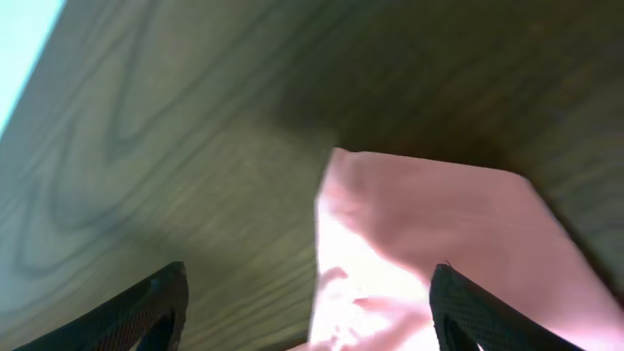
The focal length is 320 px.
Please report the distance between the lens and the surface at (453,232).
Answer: Roughly 4.8in.
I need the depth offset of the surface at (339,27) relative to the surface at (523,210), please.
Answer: It's 1.0in farther away.
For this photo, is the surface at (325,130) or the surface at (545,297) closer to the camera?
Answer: The surface at (545,297) is the nearer one.
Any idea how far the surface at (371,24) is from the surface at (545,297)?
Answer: Close to 4.8in.
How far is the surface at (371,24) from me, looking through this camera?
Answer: Maybe 5.2in.
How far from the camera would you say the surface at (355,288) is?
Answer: Depth: 5.6in.
